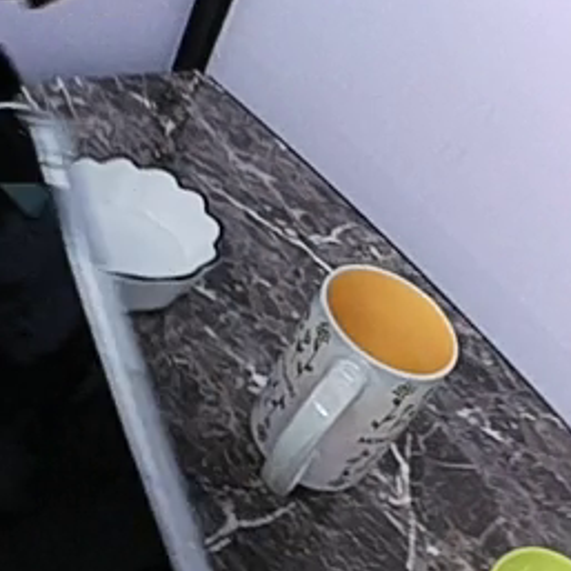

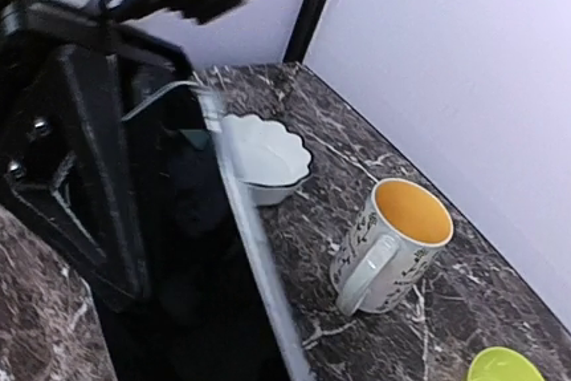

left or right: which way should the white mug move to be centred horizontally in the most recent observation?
left

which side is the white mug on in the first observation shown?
right

